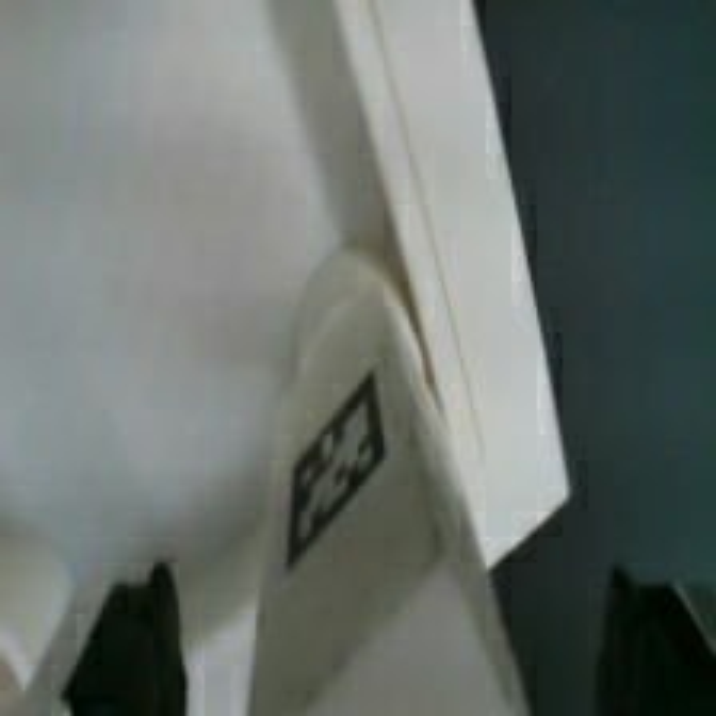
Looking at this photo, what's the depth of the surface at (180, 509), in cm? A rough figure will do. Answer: approximately 16cm
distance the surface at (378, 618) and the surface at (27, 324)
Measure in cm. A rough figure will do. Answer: approximately 13cm
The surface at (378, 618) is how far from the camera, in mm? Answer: approximately 63mm
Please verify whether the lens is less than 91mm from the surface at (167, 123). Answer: no
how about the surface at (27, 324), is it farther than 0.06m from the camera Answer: yes
